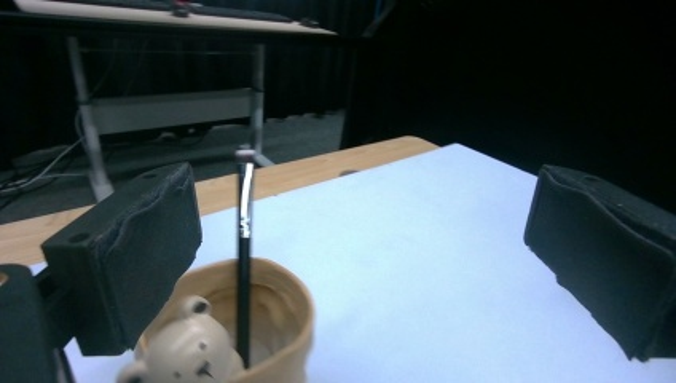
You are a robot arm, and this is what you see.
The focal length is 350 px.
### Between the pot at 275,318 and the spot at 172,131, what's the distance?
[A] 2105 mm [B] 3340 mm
A

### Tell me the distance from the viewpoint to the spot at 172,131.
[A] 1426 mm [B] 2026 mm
B

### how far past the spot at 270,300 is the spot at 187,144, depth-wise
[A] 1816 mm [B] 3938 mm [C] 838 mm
A

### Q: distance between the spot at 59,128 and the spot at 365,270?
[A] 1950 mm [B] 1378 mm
A

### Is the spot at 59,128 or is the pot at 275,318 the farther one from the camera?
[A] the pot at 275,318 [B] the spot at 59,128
B

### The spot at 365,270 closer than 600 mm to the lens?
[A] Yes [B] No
A

